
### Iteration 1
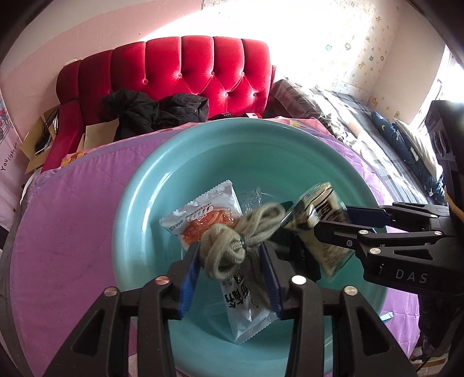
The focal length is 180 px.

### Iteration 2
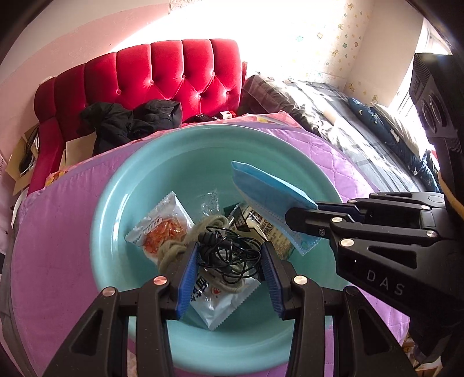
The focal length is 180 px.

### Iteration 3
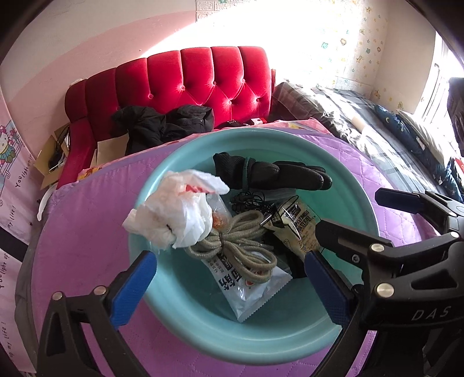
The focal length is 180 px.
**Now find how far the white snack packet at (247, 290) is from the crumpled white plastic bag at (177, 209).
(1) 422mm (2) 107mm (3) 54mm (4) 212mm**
(2)

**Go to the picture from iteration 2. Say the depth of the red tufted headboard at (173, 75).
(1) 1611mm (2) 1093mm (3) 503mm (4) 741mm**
(4)

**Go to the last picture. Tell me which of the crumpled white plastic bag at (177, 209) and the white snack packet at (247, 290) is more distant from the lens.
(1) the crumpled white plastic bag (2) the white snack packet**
(2)

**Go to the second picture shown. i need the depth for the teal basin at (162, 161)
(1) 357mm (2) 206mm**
(2)

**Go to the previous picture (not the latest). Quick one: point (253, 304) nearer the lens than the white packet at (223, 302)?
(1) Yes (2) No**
(2)

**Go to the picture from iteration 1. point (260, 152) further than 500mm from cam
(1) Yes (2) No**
(2)

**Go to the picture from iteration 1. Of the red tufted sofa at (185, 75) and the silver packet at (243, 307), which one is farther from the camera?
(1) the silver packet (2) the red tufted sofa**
(2)

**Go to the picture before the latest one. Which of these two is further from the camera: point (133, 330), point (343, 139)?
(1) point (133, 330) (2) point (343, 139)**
(2)

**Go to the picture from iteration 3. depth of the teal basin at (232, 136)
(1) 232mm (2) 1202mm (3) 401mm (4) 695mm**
(1)

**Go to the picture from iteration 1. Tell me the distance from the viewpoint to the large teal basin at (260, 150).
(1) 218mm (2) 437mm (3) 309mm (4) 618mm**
(1)

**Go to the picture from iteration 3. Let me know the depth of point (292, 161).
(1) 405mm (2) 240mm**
(2)

